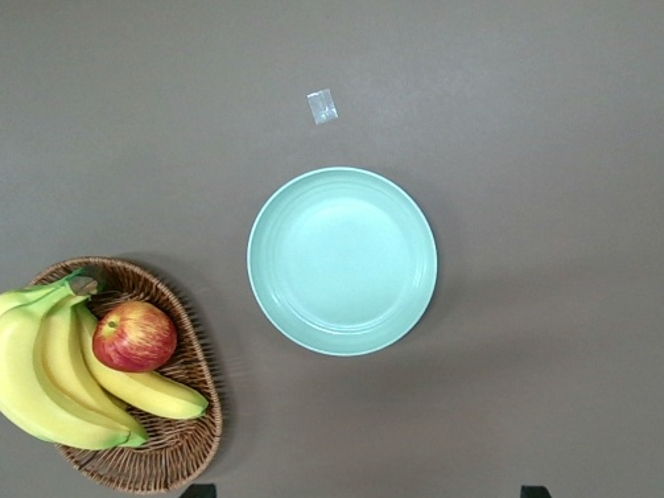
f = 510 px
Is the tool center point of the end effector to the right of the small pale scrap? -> yes
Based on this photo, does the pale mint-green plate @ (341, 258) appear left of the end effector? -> yes
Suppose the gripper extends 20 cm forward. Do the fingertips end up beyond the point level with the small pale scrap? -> no
